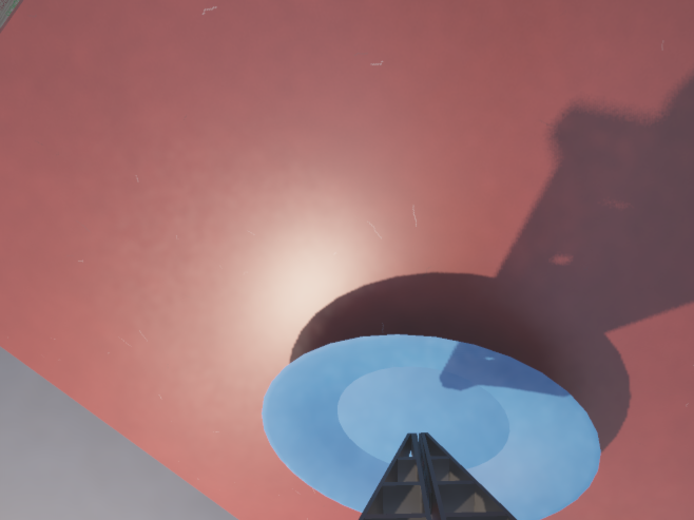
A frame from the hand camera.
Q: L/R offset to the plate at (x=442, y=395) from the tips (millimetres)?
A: right 14 mm
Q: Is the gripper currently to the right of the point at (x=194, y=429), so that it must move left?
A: yep
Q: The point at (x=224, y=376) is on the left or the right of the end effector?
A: left
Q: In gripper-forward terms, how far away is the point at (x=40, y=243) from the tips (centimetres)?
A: 2.8 cm
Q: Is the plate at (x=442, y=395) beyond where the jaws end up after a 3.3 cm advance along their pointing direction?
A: nope
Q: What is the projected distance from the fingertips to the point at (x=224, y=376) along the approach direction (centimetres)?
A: 4.8 cm
